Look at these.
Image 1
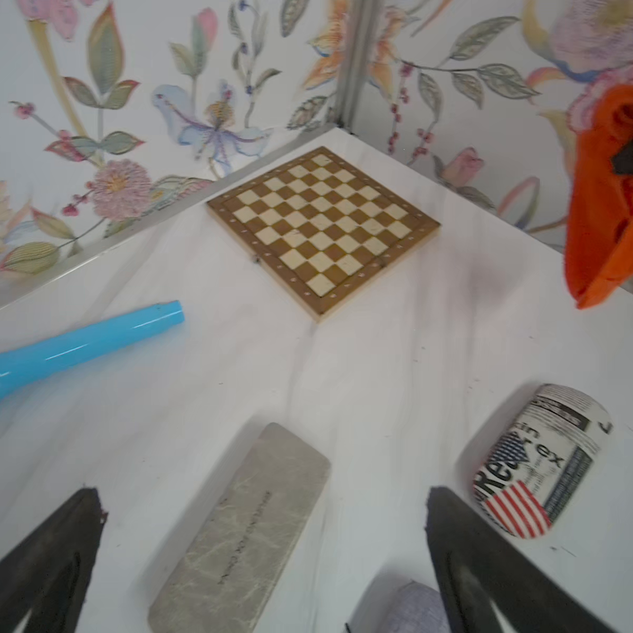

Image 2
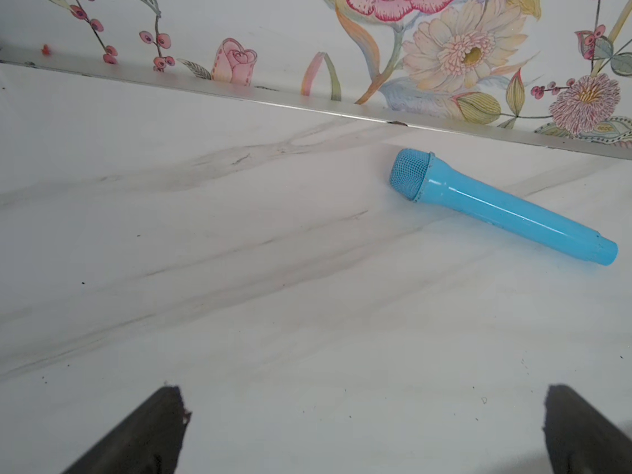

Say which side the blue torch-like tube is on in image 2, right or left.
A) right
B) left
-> A
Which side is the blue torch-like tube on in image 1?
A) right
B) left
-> B
